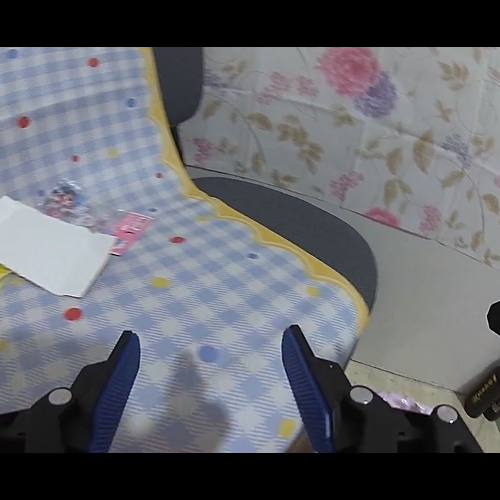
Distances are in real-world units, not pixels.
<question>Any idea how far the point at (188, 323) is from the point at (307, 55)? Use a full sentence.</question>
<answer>The actual distance between the point at (188, 323) and the point at (307, 55) is close to 0.509 m.</answer>
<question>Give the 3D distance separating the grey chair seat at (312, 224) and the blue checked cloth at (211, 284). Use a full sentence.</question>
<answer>Between the grey chair seat at (312, 224) and the blue checked cloth at (211, 284), the distance is 0.174 m.</answer>
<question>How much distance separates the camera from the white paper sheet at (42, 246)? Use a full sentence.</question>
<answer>The white paper sheet at (42, 246) sits 0.248 m from the camera.</answer>
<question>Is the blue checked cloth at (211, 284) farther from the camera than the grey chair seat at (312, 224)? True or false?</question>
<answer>False</answer>
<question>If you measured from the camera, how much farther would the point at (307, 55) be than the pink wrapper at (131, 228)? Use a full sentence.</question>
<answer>The point at (307, 55) sits deeper in the scene than the pink wrapper at (131, 228), by 0.146 m.</answer>
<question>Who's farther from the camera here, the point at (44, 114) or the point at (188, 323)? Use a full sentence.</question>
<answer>Of the two, the point at (44, 114) and the point at (188, 323), the farther is the point at (44, 114).</answer>
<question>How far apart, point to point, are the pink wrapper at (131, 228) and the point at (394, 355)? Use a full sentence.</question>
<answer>Taking depth into account, the pink wrapper at (131, 228) and the point at (394, 355) are 0.732 m apart.</answer>
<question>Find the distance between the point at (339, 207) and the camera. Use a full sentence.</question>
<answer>The range from the camera to the point at (339, 207) is 0.612 m.</answer>
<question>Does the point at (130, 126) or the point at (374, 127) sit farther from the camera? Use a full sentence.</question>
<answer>Between the point at (130, 126) and the point at (374, 127), the one lying at greater depth is the point at (374, 127).</answer>
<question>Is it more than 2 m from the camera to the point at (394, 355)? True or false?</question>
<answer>False</answer>
